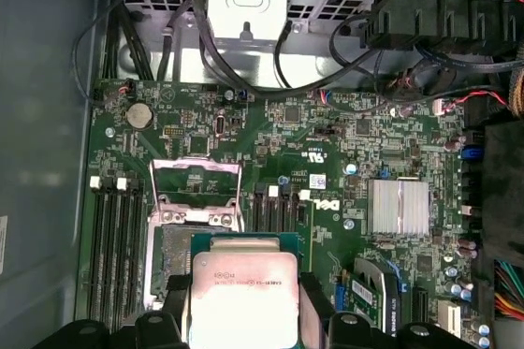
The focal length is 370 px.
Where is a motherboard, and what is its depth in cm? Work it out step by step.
Pixel: (365, 183)
Edge pixels: (84, 203), (461, 220)
Apparent size = √((461 − 84)² + (220 − 203)²) = 377 px
Physical size ≈ 30.0 cm
Depth = focal length × physical size / apparent size = 370 × 30.0 / 377 = 29.4 cm
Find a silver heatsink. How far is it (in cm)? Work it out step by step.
Pixel: (398, 202)
Edge pixels: (369, 206), (429, 208)
Apparent size = √((429 − 369)² + (208 − 206)²) = 60 px
Physical size ≈ 4.5 cm
Depth = focal length × physical size / apparent size = 370 × 4.5 / 60 = 27.8 cm
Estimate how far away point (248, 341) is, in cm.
14.5
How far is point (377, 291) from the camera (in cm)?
22.9
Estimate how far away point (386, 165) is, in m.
0.30
